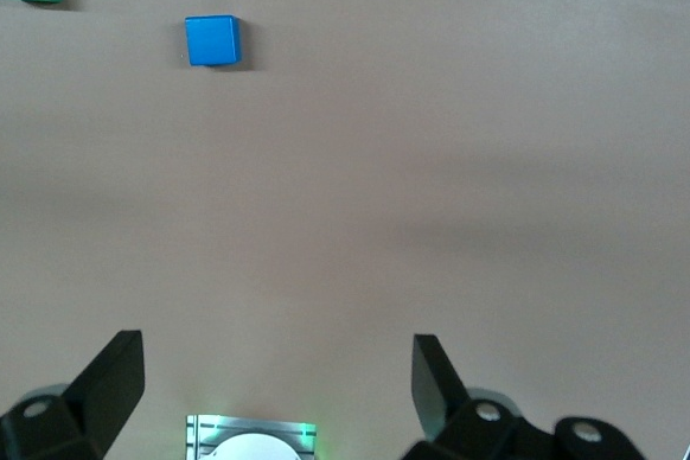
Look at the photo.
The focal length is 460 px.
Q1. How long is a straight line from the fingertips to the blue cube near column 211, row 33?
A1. Approximately 39.3 centimetres.

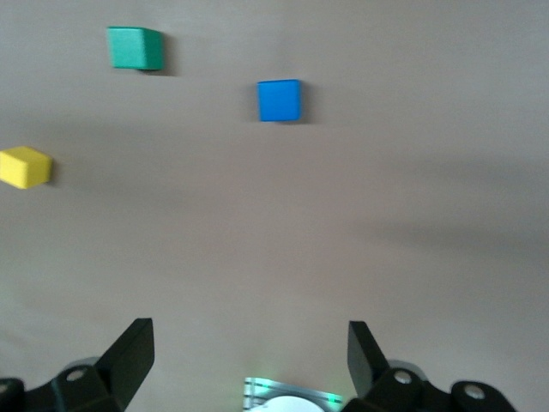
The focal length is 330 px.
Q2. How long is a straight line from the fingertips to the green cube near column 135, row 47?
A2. Approximately 41.0 centimetres.

